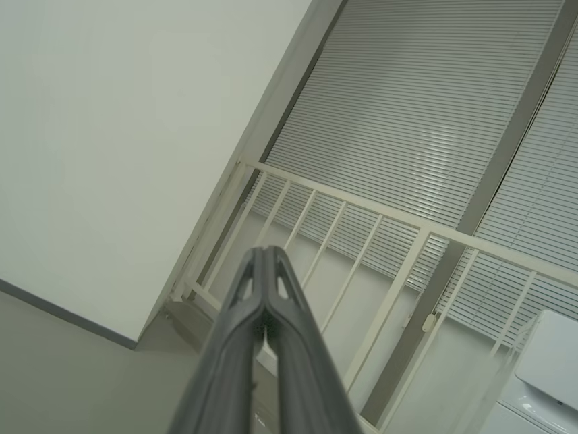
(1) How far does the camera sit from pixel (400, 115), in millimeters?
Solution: 1998 mm
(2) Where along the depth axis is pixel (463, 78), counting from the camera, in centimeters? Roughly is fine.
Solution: 190 cm
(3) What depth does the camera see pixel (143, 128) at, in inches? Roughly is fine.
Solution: 53 in
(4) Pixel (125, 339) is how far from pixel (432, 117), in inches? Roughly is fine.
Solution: 77 in
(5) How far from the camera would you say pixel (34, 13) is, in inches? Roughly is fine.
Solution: 46 in
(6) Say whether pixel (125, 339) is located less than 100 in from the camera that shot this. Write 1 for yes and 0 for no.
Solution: 1
